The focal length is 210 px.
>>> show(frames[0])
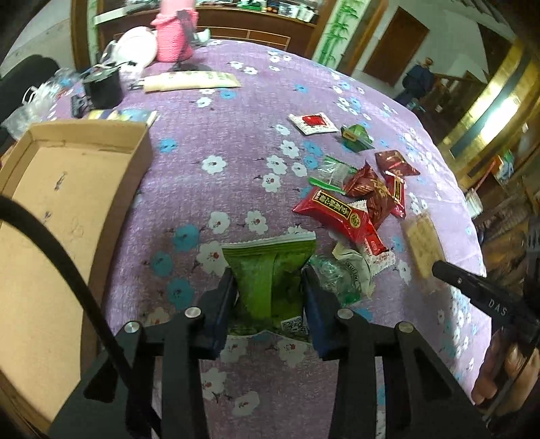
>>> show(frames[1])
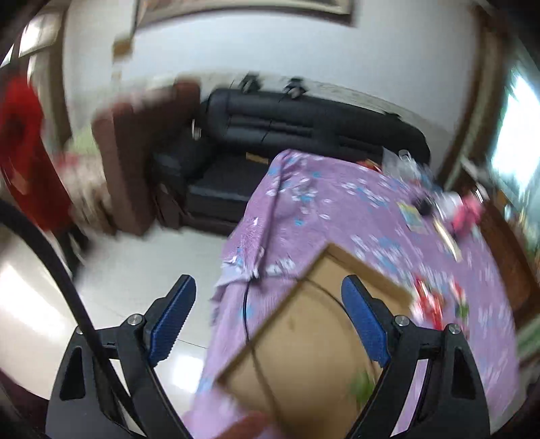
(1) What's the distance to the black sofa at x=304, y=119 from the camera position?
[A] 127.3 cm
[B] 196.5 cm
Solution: [A]
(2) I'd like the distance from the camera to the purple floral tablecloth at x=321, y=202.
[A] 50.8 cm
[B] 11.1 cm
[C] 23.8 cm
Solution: [A]
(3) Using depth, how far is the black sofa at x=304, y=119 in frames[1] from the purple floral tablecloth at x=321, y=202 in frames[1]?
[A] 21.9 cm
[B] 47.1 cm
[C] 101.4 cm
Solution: [C]
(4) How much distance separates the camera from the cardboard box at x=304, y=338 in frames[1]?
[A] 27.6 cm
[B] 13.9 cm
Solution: [A]
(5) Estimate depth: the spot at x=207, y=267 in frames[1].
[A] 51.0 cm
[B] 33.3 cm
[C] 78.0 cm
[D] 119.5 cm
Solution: [D]
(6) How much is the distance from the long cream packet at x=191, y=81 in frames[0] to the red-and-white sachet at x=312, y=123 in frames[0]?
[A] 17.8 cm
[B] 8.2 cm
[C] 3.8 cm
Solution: [A]
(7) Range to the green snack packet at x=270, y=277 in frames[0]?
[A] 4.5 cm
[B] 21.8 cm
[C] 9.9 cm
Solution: [C]
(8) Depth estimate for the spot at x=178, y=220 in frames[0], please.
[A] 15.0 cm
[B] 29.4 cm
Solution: [A]
